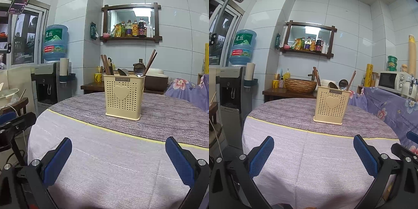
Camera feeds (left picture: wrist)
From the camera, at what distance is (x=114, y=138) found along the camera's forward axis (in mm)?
307

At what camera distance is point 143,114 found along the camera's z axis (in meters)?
0.444

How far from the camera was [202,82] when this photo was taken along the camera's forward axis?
2.830 ft

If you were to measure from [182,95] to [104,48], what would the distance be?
1.120 metres

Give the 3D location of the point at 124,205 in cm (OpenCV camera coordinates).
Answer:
(2.4, 14.9, 12.4)

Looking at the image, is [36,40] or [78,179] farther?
[36,40]

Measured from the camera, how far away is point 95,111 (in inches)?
19.59

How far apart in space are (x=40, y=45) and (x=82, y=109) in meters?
1.140

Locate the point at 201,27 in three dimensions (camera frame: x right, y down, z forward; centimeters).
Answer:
(115.7, -98.9, 82.7)

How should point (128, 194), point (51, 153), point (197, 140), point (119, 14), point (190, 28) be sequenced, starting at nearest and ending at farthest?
point (51, 153), point (128, 194), point (197, 140), point (190, 28), point (119, 14)

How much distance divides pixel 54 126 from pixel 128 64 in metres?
1.238

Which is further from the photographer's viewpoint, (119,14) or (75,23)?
(119,14)

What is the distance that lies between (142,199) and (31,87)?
4.401 feet

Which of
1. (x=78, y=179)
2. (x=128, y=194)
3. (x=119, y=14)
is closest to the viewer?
(x=128, y=194)

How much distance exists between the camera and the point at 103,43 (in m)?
1.399

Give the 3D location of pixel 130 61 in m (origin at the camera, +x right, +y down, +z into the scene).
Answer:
(0.314, -0.533, 1.344)

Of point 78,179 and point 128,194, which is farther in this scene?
point 78,179

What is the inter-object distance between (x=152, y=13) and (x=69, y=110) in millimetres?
1478

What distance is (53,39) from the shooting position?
37.40 inches

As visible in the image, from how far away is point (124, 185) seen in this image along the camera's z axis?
16.1 cm

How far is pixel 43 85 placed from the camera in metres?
1.106

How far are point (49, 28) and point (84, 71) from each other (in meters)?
0.635

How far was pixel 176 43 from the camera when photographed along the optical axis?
41.44 inches
